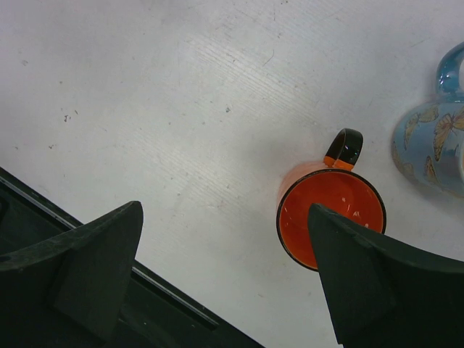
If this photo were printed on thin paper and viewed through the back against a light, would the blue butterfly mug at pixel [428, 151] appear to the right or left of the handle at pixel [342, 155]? left
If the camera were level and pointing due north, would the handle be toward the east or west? east
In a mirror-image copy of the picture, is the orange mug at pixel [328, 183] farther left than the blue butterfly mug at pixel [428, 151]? no
